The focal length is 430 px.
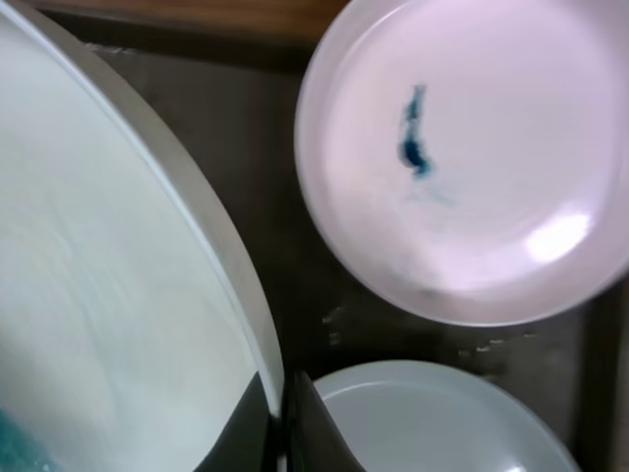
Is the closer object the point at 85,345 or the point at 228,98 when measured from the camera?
the point at 85,345

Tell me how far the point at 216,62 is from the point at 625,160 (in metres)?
0.221

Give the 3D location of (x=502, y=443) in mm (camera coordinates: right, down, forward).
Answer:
(94, 105, 222)

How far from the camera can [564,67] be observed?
0.224m

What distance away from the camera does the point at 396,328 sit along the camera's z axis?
0.232 m

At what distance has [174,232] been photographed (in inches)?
3.81

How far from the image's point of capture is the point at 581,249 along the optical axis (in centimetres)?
22.7

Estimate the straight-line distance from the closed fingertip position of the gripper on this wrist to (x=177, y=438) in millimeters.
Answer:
50

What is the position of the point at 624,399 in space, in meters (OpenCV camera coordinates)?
(0.164, 0.087, 0.239)

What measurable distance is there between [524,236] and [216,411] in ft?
0.617

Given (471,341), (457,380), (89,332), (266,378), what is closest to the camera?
(266,378)

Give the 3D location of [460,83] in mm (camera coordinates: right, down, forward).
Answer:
(76, -80, 227)

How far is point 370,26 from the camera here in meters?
0.206

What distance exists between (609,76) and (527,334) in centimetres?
13.7

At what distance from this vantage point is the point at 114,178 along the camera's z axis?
98 mm

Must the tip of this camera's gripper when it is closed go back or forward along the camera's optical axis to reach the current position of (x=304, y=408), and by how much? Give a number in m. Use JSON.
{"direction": "back", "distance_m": 0.022}

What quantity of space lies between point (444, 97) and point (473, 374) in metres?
0.147

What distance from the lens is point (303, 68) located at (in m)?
0.238

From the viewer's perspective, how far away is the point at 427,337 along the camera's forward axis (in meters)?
0.233

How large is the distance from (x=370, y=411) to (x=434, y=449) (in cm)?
3.9

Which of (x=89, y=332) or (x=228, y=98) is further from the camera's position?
(x=228, y=98)

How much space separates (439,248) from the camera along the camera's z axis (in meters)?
0.228

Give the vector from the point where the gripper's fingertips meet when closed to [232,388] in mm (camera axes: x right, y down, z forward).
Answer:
(-13, 5, 14)

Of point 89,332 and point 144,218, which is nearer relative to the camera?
point 144,218

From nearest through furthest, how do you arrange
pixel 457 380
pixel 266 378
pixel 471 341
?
pixel 266 378 → pixel 457 380 → pixel 471 341

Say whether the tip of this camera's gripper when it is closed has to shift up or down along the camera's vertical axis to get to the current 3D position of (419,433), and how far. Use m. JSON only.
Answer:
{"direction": "down", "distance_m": 0.065}

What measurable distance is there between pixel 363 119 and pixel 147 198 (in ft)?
0.494
